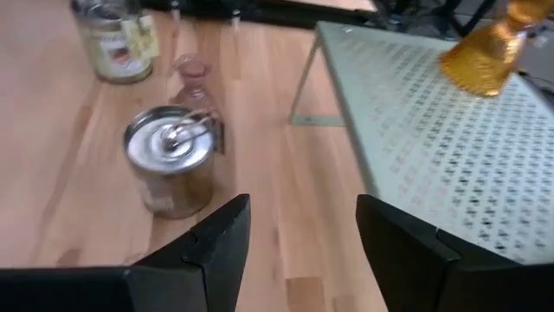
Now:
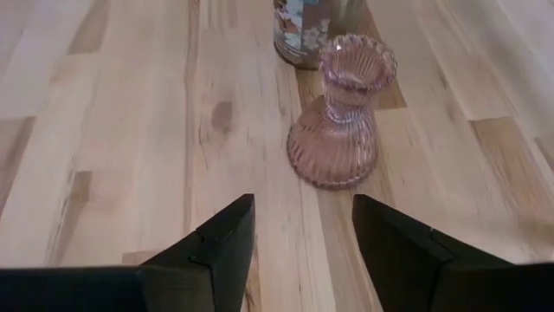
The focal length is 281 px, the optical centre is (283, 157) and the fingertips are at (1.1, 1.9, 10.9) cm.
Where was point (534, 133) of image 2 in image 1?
[333, 292]
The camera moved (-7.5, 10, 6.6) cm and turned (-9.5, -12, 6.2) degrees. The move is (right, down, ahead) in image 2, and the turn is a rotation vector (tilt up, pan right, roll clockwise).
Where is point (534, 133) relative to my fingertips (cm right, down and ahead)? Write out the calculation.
Same point in image 1: (333, 292)
Lens distortion: small
With the camera's turn undone = (333, 292) rotated by (9.5, 12, -6.2) degrees = (404, 236)
Shift in x = 404 - 534 = -130 px
Pixels from centre = 404 - 283 = 121 px
Depth = (focal length · move right - pixels from centre · move ahead) / shift = (281 · (-7.5) - 121 · 6.6) / (-130) = (-2107.5 - 798.6) / (-130) = -2906.1 / (-130) = 22.4 cm
Right of the camera ≈ 20.3 cm
Down from the camera ≈ -1.9 cm
From the fingertips = (right, down, depth) - fingertips = (20.3, -1.9, 22.4) - (1.1, 1.9, 10.9) = (19.2, -3.8, 11.5) cm
If I closed now, would that point be between the fingertips? no
